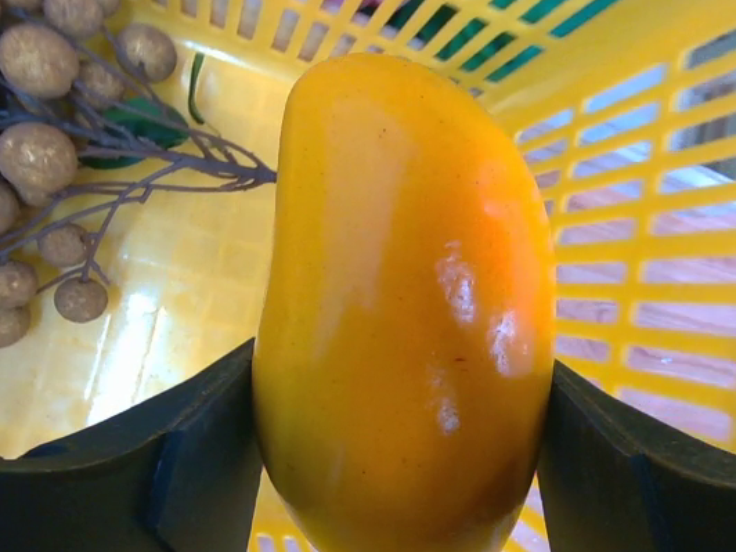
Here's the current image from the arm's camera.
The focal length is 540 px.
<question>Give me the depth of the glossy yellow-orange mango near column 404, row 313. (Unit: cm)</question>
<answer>I'd say 9.5cm.</answer>
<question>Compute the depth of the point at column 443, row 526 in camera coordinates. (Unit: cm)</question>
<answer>It's 9.9cm away.</answer>
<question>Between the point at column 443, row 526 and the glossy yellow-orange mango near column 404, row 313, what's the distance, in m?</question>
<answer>Looks like 0.041m.</answer>
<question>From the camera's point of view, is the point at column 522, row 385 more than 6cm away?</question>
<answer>yep</answer>
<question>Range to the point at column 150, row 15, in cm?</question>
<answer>I'd say 28.0cm.</answer>
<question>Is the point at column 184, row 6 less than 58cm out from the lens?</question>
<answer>yep</answer>
